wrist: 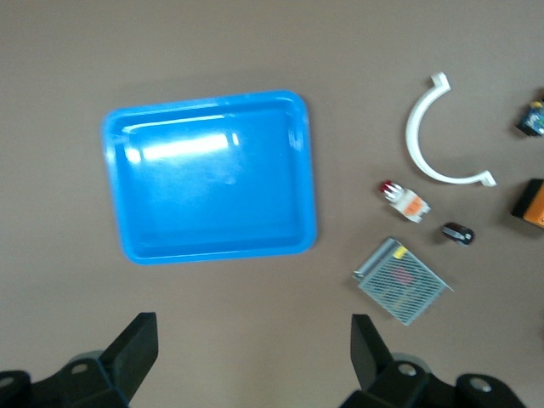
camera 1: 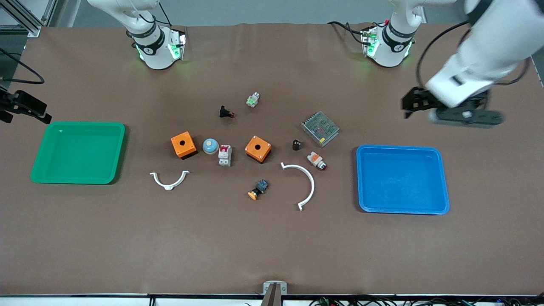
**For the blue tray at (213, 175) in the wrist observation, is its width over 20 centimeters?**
yep

